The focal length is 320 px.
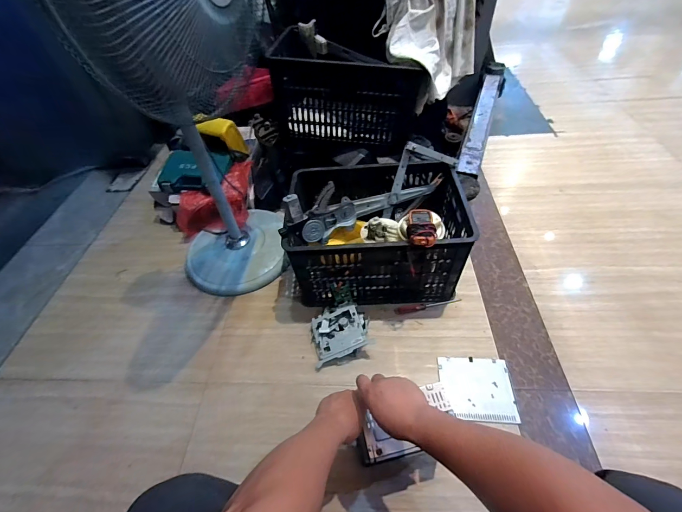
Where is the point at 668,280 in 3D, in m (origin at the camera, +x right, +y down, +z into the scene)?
(1.015, 0.076, 0.982)

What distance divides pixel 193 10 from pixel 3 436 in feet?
3.671

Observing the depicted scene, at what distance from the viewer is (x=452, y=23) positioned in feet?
3.352

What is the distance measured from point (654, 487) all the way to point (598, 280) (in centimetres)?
88.5

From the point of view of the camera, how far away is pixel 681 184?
1.191 m

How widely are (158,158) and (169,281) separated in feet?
3.070

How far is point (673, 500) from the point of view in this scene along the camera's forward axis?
1.001 ft

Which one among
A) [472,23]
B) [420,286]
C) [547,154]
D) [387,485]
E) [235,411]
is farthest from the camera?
[547,154]

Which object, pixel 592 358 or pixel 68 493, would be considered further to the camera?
pixel 592 358

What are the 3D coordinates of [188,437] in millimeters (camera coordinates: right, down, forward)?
(-382, 456, 794)

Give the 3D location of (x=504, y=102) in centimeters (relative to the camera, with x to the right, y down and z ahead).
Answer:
(94.7, -88.8, 182.9)

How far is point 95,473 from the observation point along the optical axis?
2.451 ft

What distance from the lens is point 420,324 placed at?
3.086 ft

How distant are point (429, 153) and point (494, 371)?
62.2cm

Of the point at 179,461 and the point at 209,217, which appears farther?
the point at 209,217

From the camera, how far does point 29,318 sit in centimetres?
110.3

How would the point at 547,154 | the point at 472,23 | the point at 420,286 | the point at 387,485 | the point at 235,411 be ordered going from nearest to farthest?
the point at 387,485 < the point at 235,411 < the point at 420,286 < the point at 472,23 < the point at 547,154

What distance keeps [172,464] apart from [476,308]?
90.5cm

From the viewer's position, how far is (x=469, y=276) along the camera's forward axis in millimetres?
1036

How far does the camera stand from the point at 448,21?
1016 millimetres

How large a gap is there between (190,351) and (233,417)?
284mm

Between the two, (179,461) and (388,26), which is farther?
(388,26)

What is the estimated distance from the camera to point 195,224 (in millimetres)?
1238
